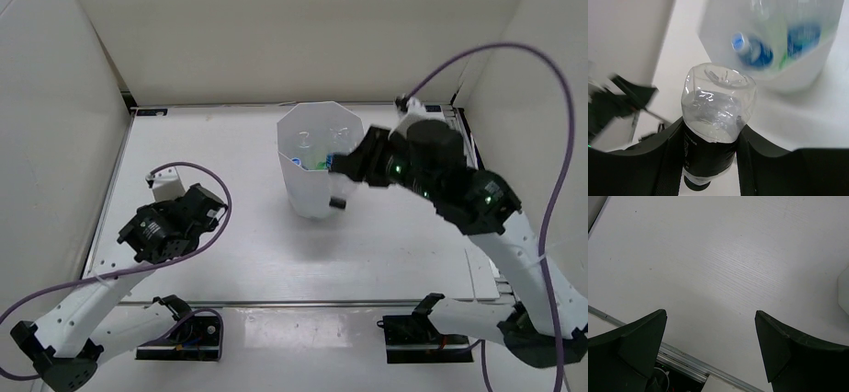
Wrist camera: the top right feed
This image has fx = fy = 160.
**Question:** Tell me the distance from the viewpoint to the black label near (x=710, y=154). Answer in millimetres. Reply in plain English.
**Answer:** The depth is 110 millimetres.

